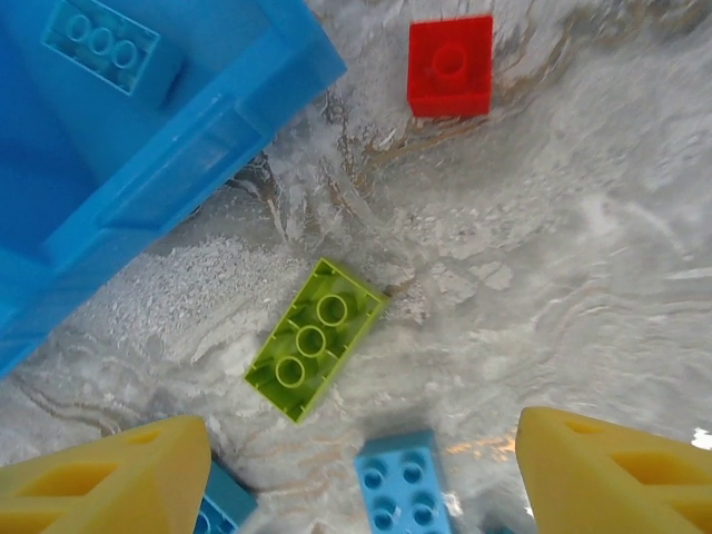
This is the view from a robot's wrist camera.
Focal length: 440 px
Would a person facing the camera need to reach to their right to get the bin located at column 167, row 134? Yes.
A box must be placed so both the upside-down green brick located at column 315, row 339 and the small red brick located at column 450, row 65 are to its right in the image. Which one should it sit just beside, the small red brick located at column 450, row 65 or the upside-down green brick located at column 315, row 339? The upside-down green brick.
To guard the small red brick located at column 450, row 65 against a sideways collision with the upside-down green brick located at column 315, row 339, on which side of the small red brick located at column 450, row 65 should a bumper go, left or right? Left.
